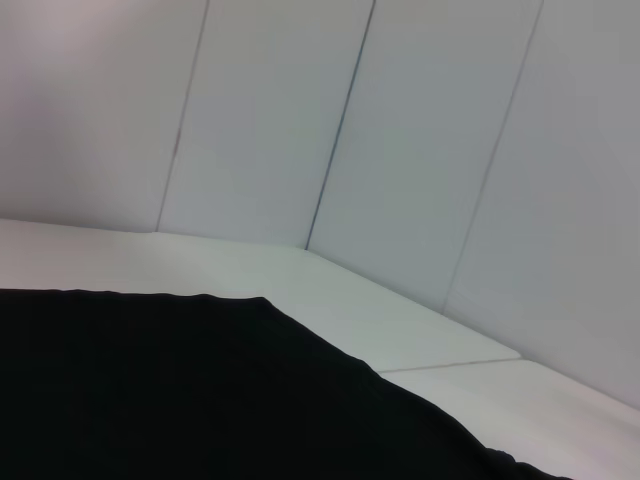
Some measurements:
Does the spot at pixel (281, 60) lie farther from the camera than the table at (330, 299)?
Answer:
Yes
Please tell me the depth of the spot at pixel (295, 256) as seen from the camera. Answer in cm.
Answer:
127.1 cm
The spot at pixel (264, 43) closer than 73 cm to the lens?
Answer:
No
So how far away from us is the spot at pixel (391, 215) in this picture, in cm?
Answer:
123.6 cm
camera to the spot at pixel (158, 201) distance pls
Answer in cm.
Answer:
111.4 cm
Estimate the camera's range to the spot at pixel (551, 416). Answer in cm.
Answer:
76.9 cm
